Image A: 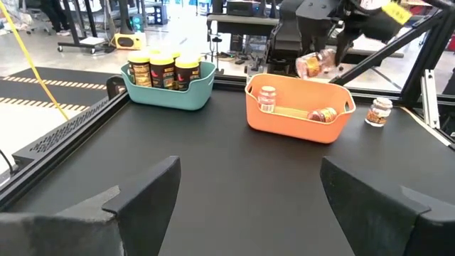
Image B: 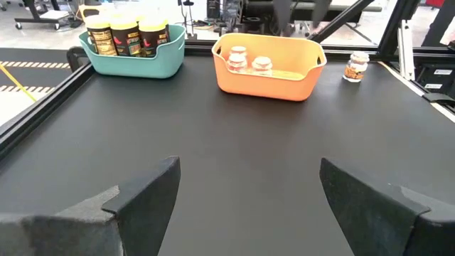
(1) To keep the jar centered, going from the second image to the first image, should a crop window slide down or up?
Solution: Down.
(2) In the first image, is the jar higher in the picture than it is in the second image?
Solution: No.
